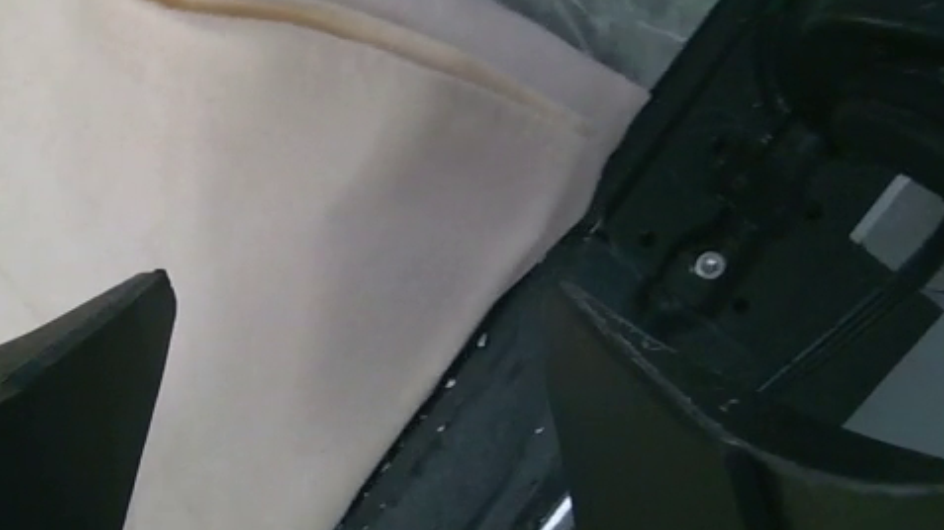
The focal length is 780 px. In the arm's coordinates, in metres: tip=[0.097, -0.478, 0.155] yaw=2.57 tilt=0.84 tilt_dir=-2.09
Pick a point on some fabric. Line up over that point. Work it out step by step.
Fabric: pixel (74, 50)
Going straight down, the gripper lands at: (380, 255)
Offset right in the picture ≈ -0.096 m
Offset up in the picture ≈ 0.060 m
Picture right, in the arm's axes = (cos(yaw), sin(yaw)) = (cos(2.57), sin(2.57)) = (-0.841, 0.541)
Picture up, in the arm's axes = (-sin(yaw), cos(yaw)) = (-0.541, -0.841)
Move = offset right * picture right + offset up * picture up = -0.096 * (-0.841, 0.541) + 0.060 * (-0.541, -0.841) = (0.048, -0.102) m
Goal = tip + move = (0.097, -0.478) + (0.048, -0.102) = (0.145, -0.580) m
Distance to move = sqrt(0.048^2 + (-0.102)^2) = 0.113 m
Lined up already (within 0.02 m)? 0.113 >= 0.02, so no
